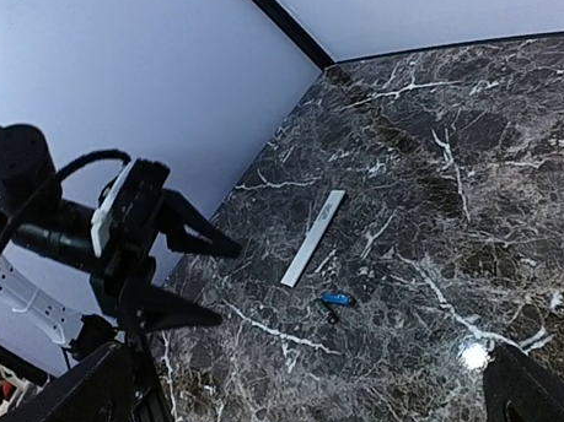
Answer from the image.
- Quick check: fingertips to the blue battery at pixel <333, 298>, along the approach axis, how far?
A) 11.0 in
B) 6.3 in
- A
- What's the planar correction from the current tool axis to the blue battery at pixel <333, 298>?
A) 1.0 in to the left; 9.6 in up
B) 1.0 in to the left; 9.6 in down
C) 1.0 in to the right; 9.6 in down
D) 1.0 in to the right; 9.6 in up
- C
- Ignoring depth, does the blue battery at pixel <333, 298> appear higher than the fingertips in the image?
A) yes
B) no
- A
